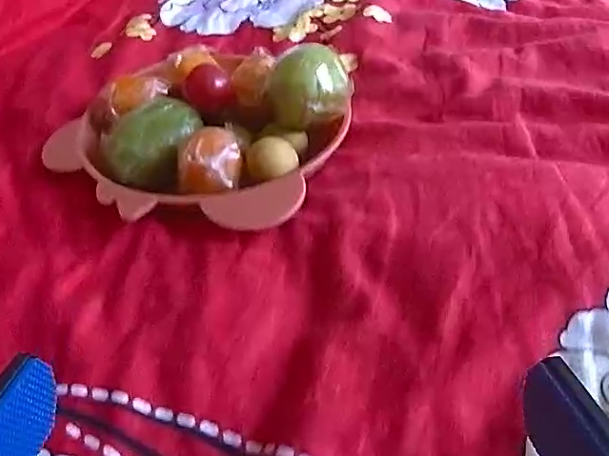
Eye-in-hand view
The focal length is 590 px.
<question>To pick up the plastic-wrapped green fruit seen at [307, 83], how wide is it across in cm?</question>
<answer>About 4.1 centimetres.</answer>
<question>Can you tell how far the plastic-wrapped green fruit seen at [307, 83] is from the camera in cm?</question>
<answer>About 27.6 centimetres.</answer>
<question>distance from camera to the small red tomato seen at [207, 91] in cm?</question>
<answer>About 30.2 centimetres.</answer>
